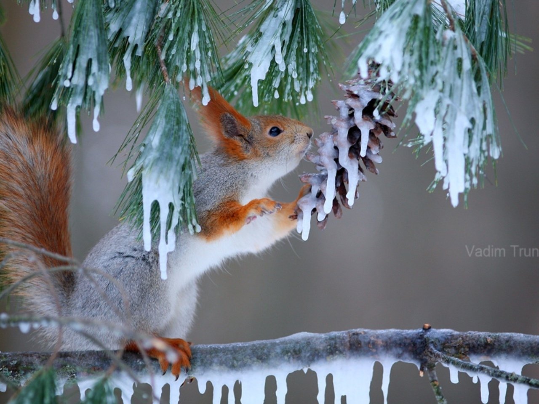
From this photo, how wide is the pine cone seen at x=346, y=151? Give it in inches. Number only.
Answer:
1.5
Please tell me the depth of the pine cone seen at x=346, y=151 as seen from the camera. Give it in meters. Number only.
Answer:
0.502
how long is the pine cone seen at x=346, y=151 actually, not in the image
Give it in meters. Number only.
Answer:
0.108
